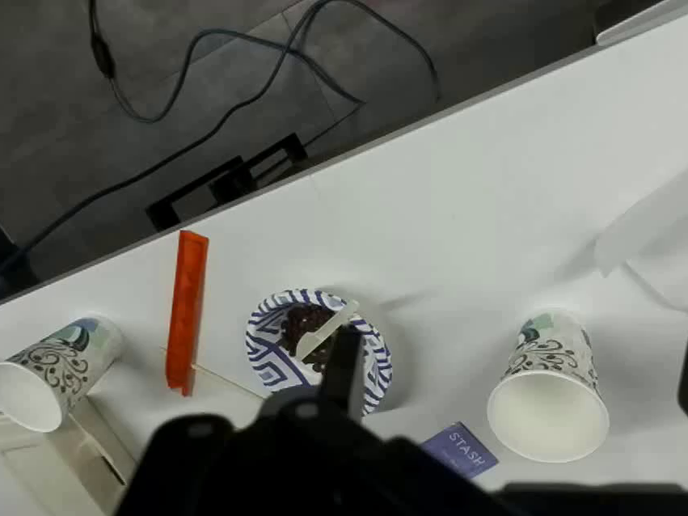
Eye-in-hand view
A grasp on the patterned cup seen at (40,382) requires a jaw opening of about 7.6 cm.
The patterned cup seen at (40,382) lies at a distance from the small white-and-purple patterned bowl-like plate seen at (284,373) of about 23.4 cm.
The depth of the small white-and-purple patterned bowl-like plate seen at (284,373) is 61.2 cm.
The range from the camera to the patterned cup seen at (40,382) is 57.7 cm.
